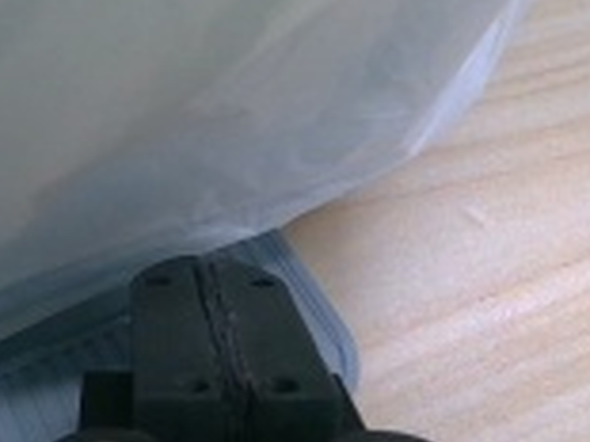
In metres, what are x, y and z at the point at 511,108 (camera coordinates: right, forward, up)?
(0.043, 0.182, 0.022)

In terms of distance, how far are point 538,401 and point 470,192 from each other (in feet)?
0.146

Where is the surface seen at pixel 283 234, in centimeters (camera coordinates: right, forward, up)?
(-0.3, 14.6, -0.2)

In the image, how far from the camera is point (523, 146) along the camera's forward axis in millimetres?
175

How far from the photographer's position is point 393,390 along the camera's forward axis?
0.434 feet

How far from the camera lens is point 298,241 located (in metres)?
0.149

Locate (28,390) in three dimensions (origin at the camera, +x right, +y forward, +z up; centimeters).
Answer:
(-3.4, 10.0, -2.1)

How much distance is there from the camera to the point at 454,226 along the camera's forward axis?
0.158 metres

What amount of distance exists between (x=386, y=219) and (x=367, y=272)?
1.3cm

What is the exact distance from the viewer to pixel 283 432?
7.3 centimetres

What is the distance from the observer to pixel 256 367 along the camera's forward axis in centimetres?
7.8

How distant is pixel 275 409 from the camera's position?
72mm

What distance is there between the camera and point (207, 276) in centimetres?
9.7

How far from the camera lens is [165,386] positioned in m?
0.073
